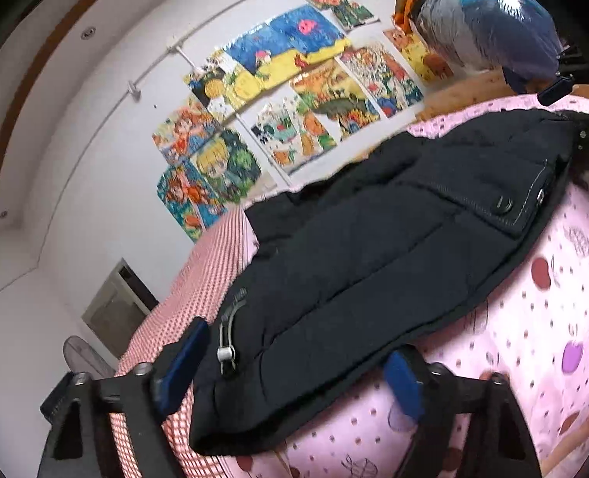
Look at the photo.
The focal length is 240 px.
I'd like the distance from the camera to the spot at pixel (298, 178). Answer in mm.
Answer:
1023 millimetres
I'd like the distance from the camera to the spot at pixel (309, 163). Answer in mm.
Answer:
1003 millimetres
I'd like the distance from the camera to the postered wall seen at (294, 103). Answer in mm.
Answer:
925 millimetres
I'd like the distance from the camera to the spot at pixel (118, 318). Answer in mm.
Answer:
1242 millimetres
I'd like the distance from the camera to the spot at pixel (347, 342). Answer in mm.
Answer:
97 millimetres
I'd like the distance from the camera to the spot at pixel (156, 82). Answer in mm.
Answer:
872 millimetres
